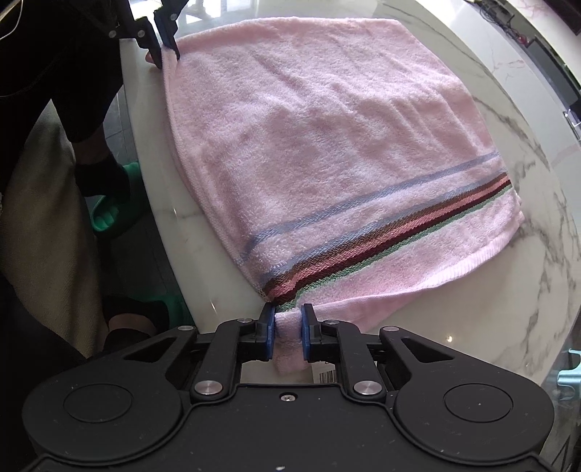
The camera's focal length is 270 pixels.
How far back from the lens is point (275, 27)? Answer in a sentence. The estimated depth of point (275, 27) from the camera is 15.7 centimeters.
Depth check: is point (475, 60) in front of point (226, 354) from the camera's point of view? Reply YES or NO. NO
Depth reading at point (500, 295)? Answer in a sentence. Relative to the camera, point (500, 295) sits at a depth of 16.1 centimeters.
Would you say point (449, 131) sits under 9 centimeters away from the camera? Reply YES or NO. NO
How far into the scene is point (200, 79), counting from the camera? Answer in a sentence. From the look of it, point (200, 79) is 14.6 centimeters from the camera.
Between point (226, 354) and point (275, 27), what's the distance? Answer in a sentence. Point (226, 354) and point (275, 27) are 21.4 centimeters apart.
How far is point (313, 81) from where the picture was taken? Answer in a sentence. The camera sees point (313, 81) at a depth of 15.1 centimeters.
